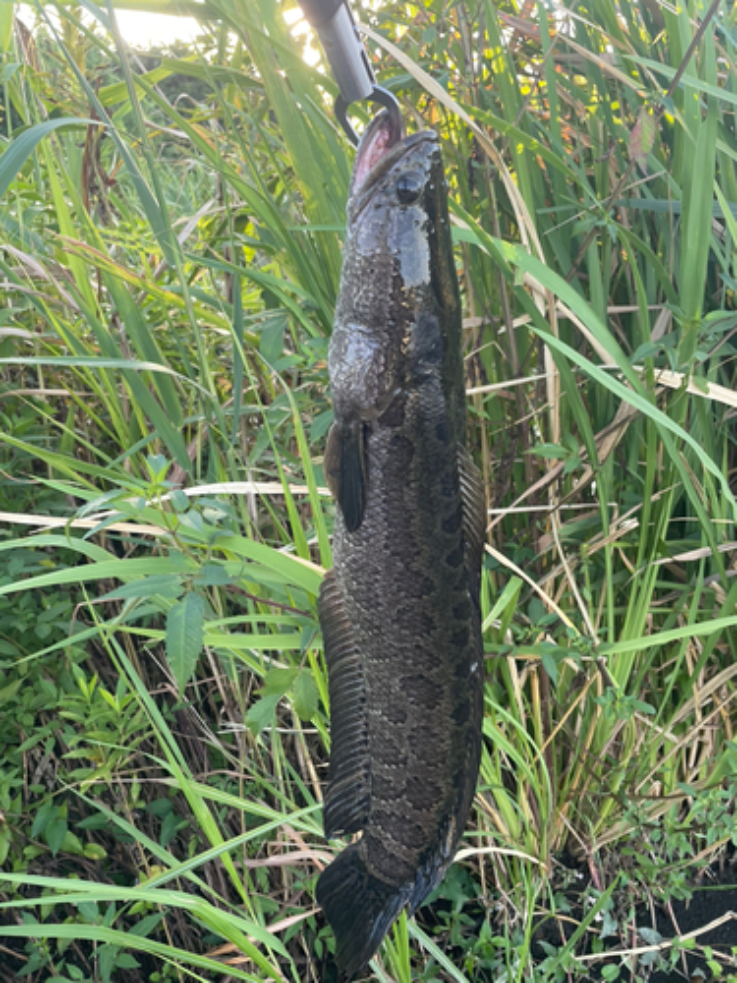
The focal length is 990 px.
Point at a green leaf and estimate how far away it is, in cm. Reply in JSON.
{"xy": [185, 637], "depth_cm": 79.7}
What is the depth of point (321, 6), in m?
0.608
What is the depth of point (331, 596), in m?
0.793
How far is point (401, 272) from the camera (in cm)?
78.0
